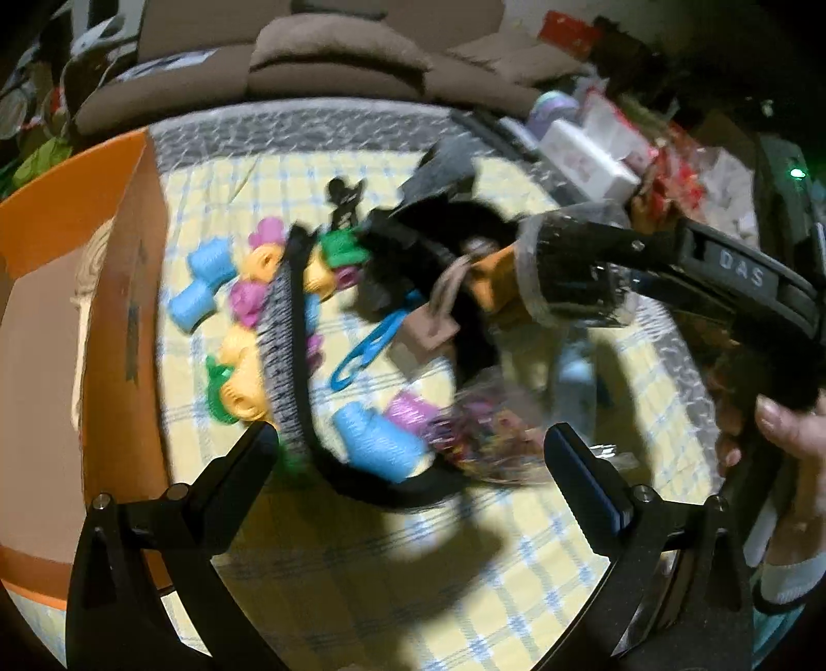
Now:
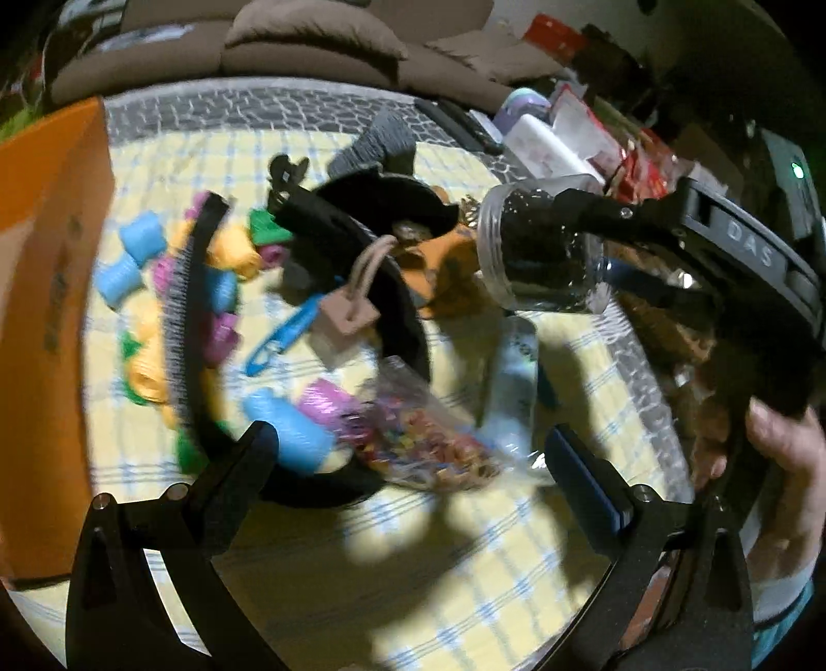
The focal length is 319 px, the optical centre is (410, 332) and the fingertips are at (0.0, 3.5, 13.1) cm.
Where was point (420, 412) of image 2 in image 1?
[509, 414]
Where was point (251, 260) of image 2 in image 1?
[327, 282]
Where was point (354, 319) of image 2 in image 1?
[436, 335]
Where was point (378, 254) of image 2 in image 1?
[458, 274]
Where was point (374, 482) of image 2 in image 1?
[458, 480]
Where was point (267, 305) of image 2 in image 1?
[344, 324]
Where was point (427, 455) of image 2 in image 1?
[511, 449]
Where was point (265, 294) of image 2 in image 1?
[341, 313]
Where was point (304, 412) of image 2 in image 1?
[393, 421]
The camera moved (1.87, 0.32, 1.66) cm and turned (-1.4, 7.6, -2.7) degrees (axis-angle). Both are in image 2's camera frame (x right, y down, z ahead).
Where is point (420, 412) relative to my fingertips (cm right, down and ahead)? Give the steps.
In image 1: (509, 414)
Lens distortion: too large to triangulate
Depth by eye ≈ 11.3 cm
Right of the camera = (x − centre x) × depth ÷ focal length = (420 − 410) × 11.3 ÷ 319 = 0.4 cm
Down from the camera = (y − centre y) × depth ÷ focal length = (412 − 332) × 11.3 ÷ 319 = 2.8 cm
Offset = (right, down, depth) − fingertips = (0.4, 2.8, 11.3) − (0.0, 3.5, 13.1) = (0.4, -0.7, -1.8) cm
Between the fingers? maybe
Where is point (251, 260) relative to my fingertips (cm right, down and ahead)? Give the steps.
In image 1: (327, 282)
Lens distortion: too large to triangulate
Depth by eye ≈ 17.7 cm
Right of the camera ≈ -9.9 cm
Down from the camera ≈ -4.5 cm
Offset = (right, down, depth) − fingertips = (-9.9, -4.5, 17.7) − (0.0, 3.5, 13.1) = (-9.9, -8.0, 4.6) cm
Between the fingers? no
